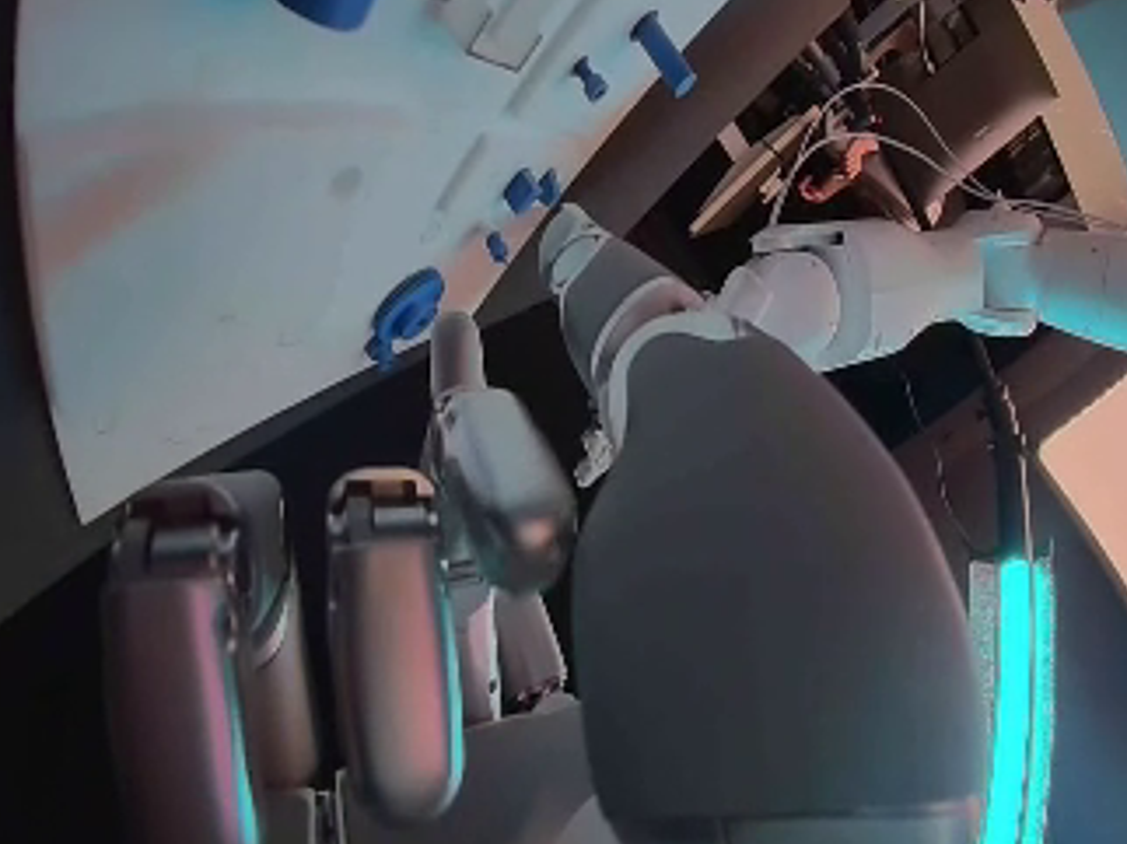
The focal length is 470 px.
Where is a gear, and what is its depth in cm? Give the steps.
Position in the image: (400, 327)
Endpoints: (366, 352), (440, 278)
Size in pixels = √((440 − 366)² + (352 − 278)²) = 105 px
Real size ≈ 7.3 cm
Distance = focal length × real size ÷ size in pixels = 470 × 7.3 ÷ 105 = 32.7 cm
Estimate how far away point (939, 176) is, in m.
1.111
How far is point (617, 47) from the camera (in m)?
0.247
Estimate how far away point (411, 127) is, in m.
0.190
